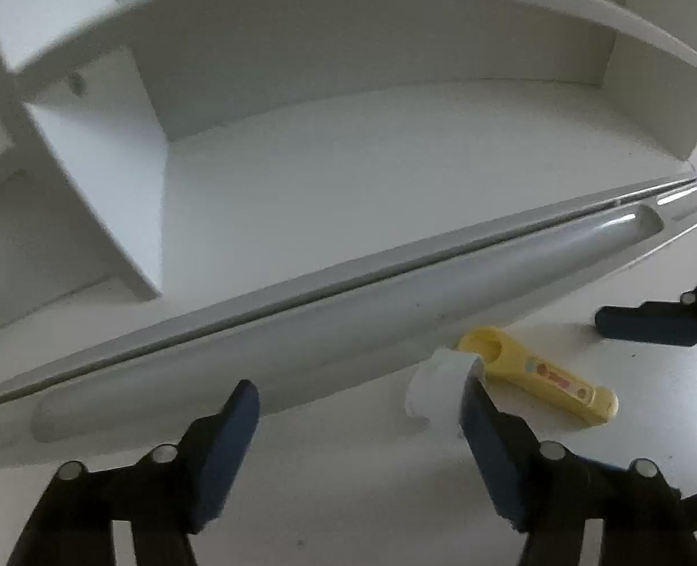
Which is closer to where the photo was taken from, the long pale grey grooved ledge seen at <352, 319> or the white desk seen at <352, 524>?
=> The white desk
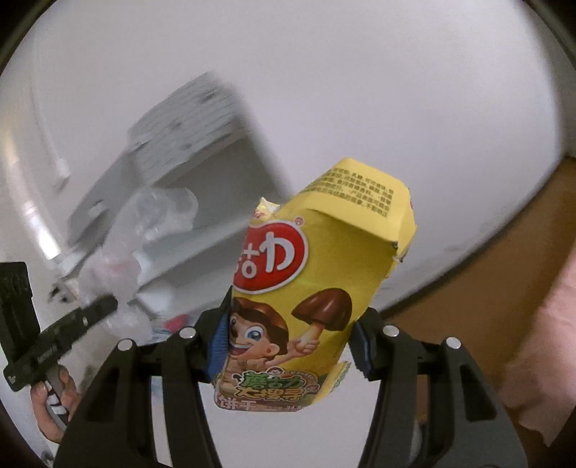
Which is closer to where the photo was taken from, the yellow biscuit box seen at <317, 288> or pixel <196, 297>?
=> The yellow biscuit box seen at <317, 288>
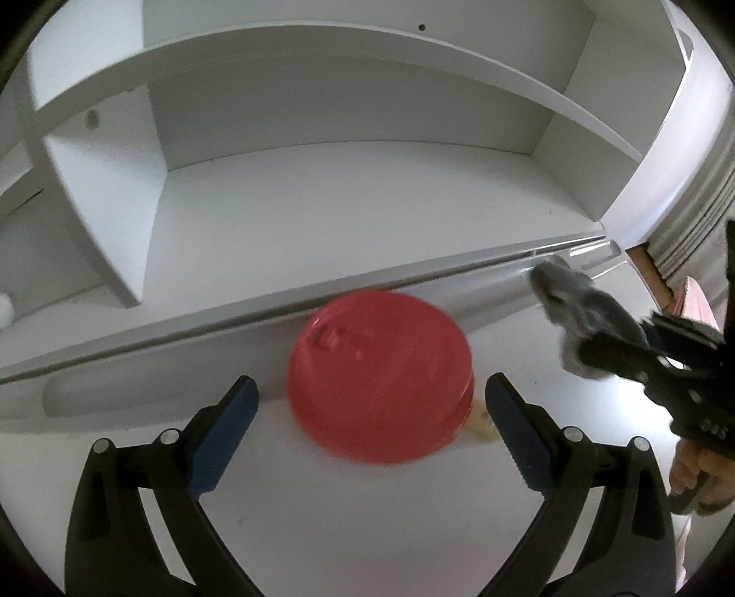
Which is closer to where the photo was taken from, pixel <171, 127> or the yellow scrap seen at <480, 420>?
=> The yellow scrap seen at <480, 420>
